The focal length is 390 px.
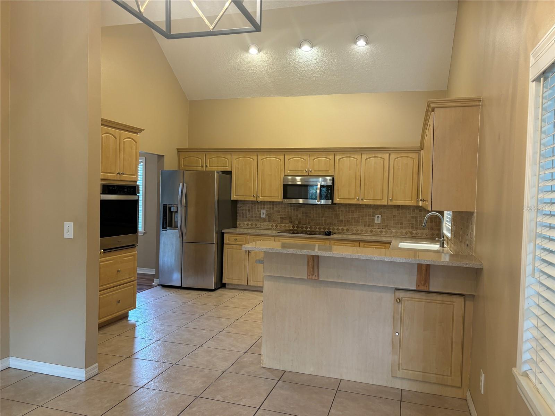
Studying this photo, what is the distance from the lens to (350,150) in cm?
579

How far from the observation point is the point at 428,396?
2.88 meters

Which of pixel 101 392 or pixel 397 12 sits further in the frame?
pixel 397 12

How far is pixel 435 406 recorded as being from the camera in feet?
8.96

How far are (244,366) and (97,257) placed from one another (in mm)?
1503

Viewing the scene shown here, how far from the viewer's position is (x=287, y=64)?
577cm

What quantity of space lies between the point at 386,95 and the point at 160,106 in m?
3.44

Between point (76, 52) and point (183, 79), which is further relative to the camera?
point (183, 79)

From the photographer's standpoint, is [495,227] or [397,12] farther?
[397,12]

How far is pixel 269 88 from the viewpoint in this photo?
6.29m

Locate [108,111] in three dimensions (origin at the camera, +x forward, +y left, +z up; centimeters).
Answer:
(497, 214, 121)

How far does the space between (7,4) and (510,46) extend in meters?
3.58

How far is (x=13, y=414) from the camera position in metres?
2.51

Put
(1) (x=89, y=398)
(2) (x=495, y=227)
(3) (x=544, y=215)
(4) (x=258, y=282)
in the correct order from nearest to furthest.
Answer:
1. (3) (x=544, y=215)
2. (2) (x=495, y=227)
3. (1) (x=89, y=398)
4. (4) (x=258, y=282)

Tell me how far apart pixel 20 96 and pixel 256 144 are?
3.79 m

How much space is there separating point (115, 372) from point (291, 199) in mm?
3511

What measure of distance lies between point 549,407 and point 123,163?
4.13 metres

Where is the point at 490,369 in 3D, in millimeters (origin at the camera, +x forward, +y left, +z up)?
(2205, -1193, -903)

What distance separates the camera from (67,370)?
10.00 feet

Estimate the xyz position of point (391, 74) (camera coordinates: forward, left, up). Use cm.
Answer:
(560, -161, 189)

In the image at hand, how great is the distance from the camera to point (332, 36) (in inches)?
204

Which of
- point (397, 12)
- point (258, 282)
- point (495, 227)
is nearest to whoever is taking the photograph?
point (495, 227)

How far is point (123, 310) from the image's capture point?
4.47 meters
